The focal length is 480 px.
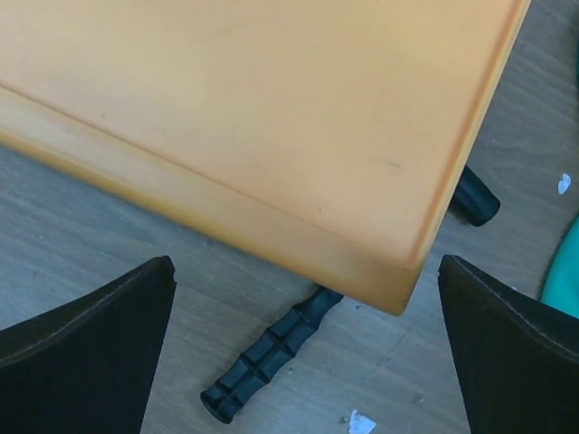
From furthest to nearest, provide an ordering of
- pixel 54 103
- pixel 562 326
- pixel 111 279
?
pixel 111 279, pixel 54 103, pixel 562 326

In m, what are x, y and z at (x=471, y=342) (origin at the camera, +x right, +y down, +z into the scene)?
(0.044, 0.030, 0.114)

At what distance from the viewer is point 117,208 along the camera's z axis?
28.4 cm

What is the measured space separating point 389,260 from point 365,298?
1.3 centimetres

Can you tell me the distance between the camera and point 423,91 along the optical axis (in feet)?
0.481

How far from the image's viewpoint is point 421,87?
14.7cm

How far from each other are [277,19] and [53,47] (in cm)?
6.6

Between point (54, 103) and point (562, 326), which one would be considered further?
point (54, 103)

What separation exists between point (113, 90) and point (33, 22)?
0.030 meters

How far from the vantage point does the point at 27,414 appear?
0.267ft

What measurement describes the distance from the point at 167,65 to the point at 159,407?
8.28 inches

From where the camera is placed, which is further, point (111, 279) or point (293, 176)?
point (111, 279)

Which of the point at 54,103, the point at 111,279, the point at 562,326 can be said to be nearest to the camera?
the point at 562,326

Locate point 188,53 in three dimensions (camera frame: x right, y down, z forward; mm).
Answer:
(-30, -49, 144)

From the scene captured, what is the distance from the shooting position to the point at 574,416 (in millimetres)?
66

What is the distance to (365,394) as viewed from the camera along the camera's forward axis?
0.289 meters

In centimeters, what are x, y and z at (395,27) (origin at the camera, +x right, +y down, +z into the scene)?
(3.3, -5.9, 14.7)

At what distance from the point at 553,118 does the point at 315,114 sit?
227 millimetres

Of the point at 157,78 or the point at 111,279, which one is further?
the point at 111,279

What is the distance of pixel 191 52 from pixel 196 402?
21.0 cm

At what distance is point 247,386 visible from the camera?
0.275 meters

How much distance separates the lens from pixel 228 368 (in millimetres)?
285

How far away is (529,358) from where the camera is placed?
0.266 feet
